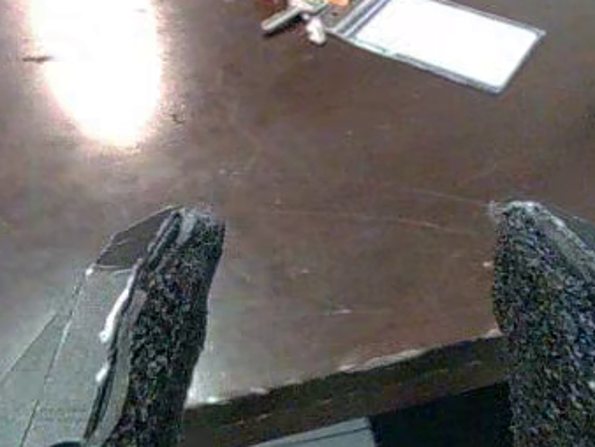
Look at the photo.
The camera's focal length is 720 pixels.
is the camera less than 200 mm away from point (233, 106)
no
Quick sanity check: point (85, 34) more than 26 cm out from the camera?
yes
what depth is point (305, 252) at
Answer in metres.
Estimated at 0.285 m.
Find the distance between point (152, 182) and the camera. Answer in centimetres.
31.4 cm or so.
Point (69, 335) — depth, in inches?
3.1 in.
